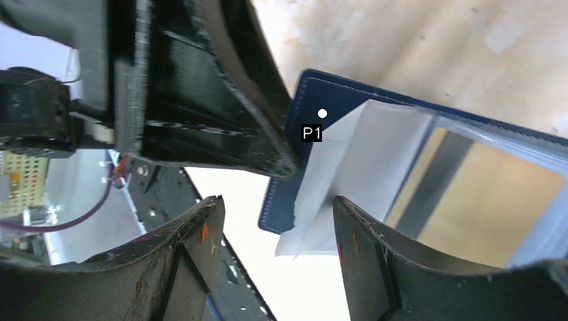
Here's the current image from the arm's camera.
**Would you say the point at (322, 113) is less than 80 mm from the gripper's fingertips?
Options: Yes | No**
Yes

